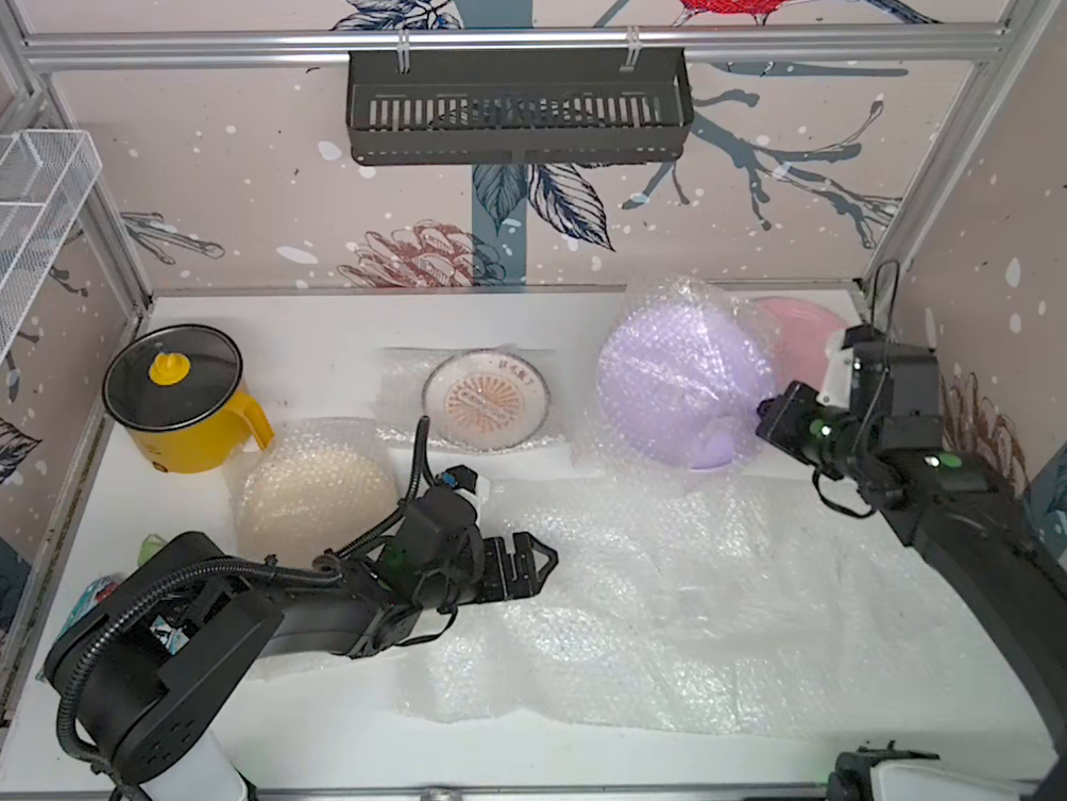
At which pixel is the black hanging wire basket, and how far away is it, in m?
(430, 110), 1.082 m
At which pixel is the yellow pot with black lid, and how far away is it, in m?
(174, 388), 0.953 m
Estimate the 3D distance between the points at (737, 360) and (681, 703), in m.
0.377
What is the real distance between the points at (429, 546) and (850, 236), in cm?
88.0
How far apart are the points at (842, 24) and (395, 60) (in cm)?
54.7
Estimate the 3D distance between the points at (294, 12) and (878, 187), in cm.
85.2
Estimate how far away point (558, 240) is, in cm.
121.9
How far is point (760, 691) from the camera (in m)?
0.839
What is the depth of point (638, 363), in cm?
86.3
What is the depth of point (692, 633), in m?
0.878
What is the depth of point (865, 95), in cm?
102.7
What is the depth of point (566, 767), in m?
0.799
